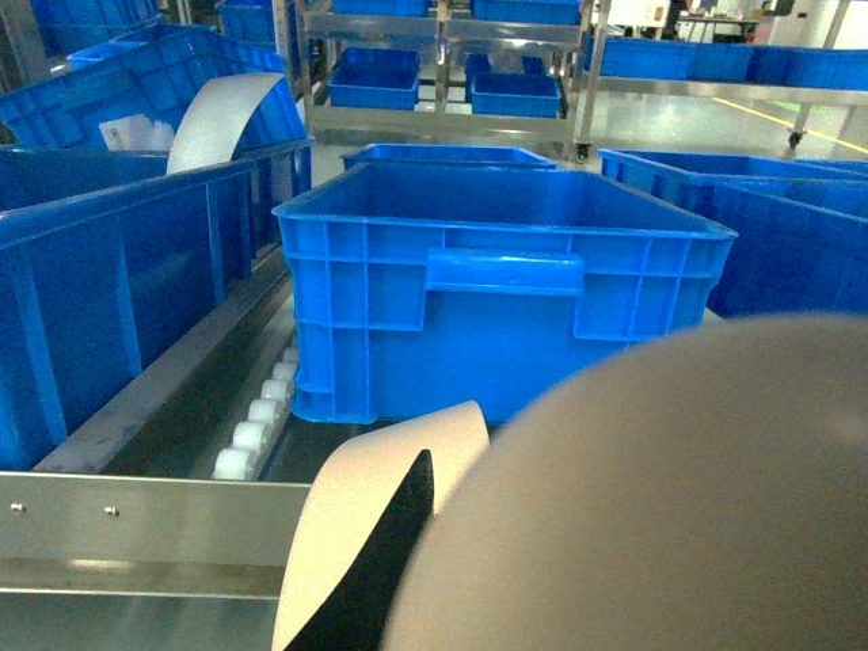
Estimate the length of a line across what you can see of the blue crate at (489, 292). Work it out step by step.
Physical span ≈ 28.6 cm
Endpoints: (295, 294), (709, 290)
Span in pixels = √((709 − 295)² + (294 − 290)²) = 414 px
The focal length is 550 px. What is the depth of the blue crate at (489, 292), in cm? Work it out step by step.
Distance from the camera = focal length × physical span / span in pixels = 550 × 28.6 / 414 = 38.0 cm
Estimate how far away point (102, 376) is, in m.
0.411
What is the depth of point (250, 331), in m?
0.602
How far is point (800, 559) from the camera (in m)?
0.048
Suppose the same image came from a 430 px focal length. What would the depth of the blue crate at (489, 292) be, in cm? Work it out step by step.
Distance from the camera = focal length × physical span / span in pixels = 430 × 28.6 / 414 = 29.7 cm
